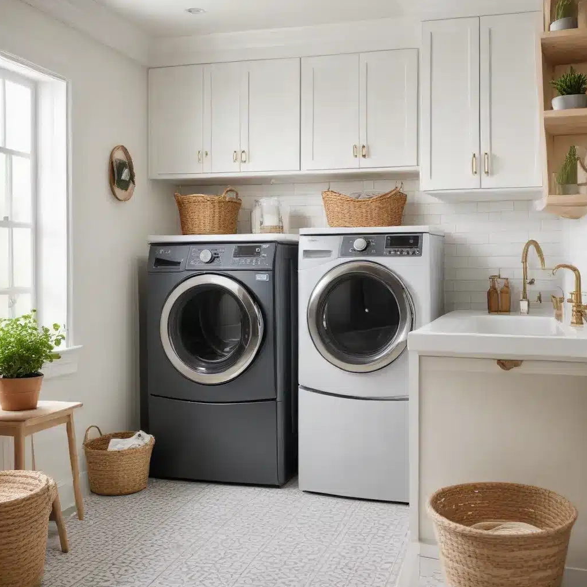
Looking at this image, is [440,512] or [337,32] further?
[337,32]

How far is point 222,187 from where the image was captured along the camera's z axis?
14.5 ft

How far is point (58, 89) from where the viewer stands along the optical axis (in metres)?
3.38

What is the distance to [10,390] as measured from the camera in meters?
2.78

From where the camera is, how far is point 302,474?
363cm

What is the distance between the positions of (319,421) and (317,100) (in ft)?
5.72

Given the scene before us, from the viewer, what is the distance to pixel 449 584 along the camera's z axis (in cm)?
231

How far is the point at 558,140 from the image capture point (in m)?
2.93

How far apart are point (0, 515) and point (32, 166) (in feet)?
5.66

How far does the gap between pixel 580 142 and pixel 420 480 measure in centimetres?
152

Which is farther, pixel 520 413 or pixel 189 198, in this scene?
pixel 189 198

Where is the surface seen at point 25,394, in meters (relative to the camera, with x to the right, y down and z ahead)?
(-1.07, 0.40, 2.80)

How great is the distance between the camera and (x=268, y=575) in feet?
8.63

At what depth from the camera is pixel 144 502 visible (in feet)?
11.3

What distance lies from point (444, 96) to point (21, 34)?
6.65ft

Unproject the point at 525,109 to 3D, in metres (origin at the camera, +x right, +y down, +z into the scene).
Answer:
(1.15, -0.91, 3.49)

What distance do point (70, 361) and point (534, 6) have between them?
2825 millimetres

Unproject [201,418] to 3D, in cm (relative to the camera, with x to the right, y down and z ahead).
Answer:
(-49, 66, 375)

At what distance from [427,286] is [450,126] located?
851 mm

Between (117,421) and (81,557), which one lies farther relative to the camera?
(117,421)

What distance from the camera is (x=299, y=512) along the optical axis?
3.34 metres
